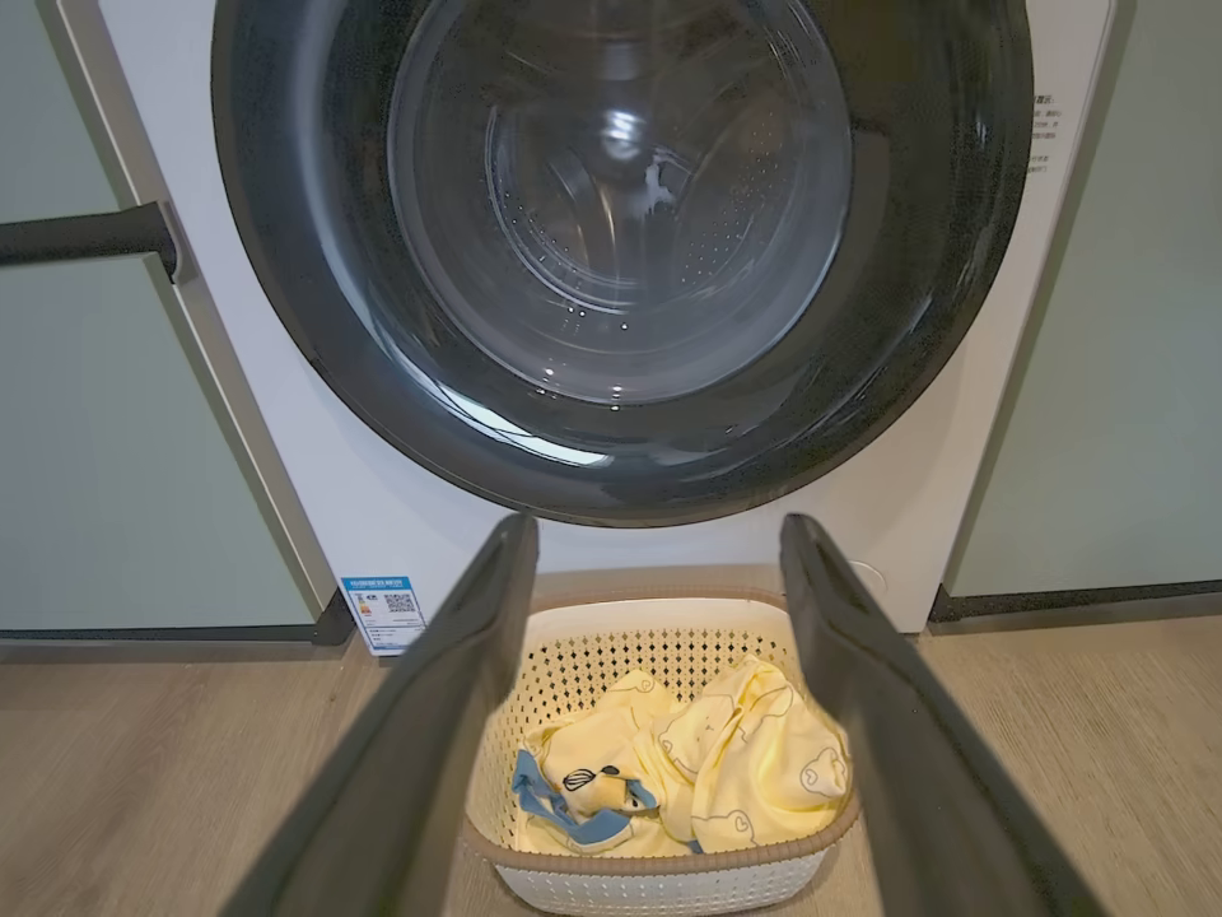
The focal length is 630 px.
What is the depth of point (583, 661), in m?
0.593
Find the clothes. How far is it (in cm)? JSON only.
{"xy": [740, 763], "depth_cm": 43.6}
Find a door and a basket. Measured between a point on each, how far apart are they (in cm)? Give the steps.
Door: pixel (297, 279), depth ~ 39.7 cm
Basket: pixel (612, 637), depth ~ 59.1 cm
Offset in the image plane ~ 34.3 cm
Depth offset = 59.1 - 39.7 = 19.4 cm
Straight-line distance = sqrt(offset in the image plane**2 + depth offset**2) = sqrt(34.3**2 + 19.4**2) = 39.4 cm
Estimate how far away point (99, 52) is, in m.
0.347
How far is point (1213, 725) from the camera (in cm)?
59.7
